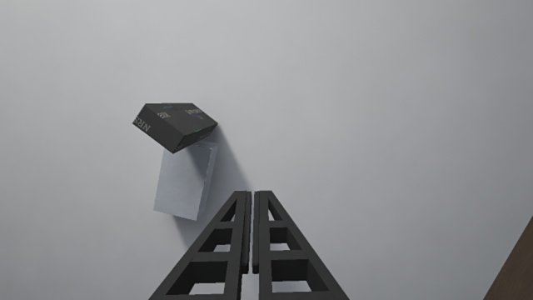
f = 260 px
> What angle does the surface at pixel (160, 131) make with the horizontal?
0°.
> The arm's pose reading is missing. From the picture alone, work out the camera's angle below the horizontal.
79°.
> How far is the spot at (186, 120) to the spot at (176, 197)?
80 mm.
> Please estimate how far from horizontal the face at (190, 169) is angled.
0°.
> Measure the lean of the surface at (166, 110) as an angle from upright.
0°.
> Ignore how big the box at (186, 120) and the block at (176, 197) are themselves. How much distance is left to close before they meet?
5 mm.
